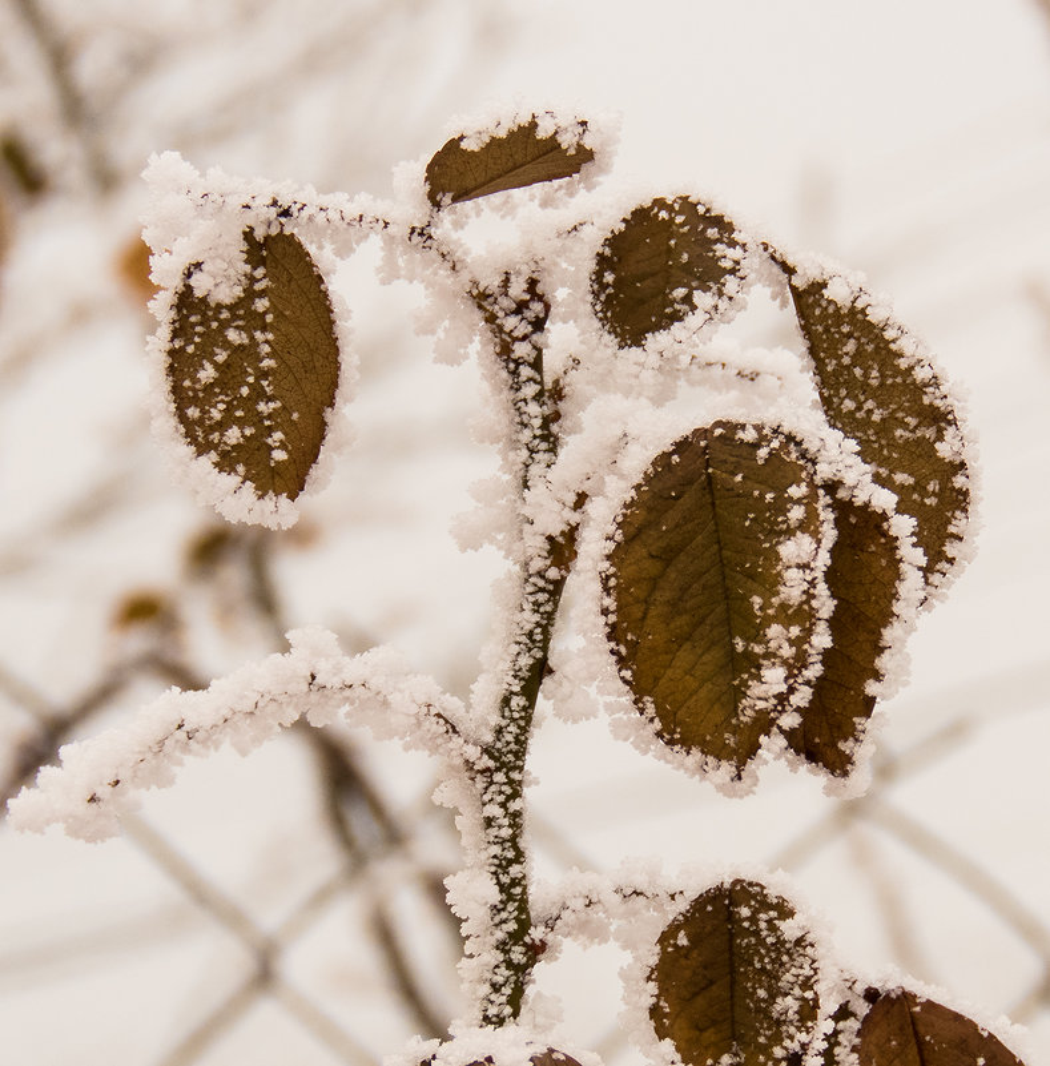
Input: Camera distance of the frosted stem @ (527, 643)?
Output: 14.3 centimeters
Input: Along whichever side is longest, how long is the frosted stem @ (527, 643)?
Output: 6.7 centimeters
